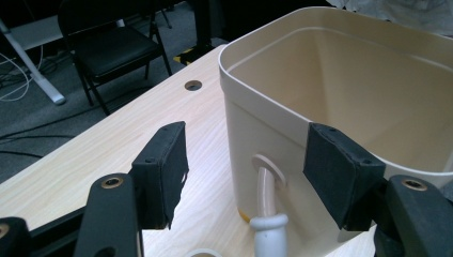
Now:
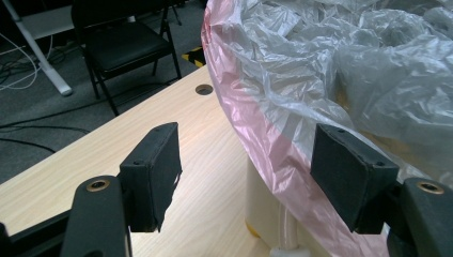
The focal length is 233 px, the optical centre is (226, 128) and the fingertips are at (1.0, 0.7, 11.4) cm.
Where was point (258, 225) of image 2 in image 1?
[246, 208]
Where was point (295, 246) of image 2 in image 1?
[274, 213]
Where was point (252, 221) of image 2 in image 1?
[243, 206]
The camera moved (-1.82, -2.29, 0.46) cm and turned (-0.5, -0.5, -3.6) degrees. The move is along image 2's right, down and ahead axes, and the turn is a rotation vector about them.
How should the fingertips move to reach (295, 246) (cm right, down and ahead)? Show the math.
In image 1: (274, 213)
Lens distortion: small
Without the rotation = (274, 213) rotated by (0.5, 0.5, 3.6) degrees = (271, 214)
Parallax in y = 214 - 246 = -32 px
Pixels from centre = 214 - 128 = 86 px
Depth = (focal length · move down - pixels from centre · move ahead) / parallax = (233 · (-2.29) - 86 · 0.46) / (-32) = (-533.57 - 39.56) / (-32) = -573.13 / (-32) = 17.9 cm
Right of the camera ≈ 5.4 cm
Down from the camera ≈ 9.2 cm
Offset = (right, down, depth) - fingertips = (5.4, 9.2, 17.9) - (1.0, 0.7, 11.4) = (4.4, 8.5, 6.5) cm
Between the fingers? no
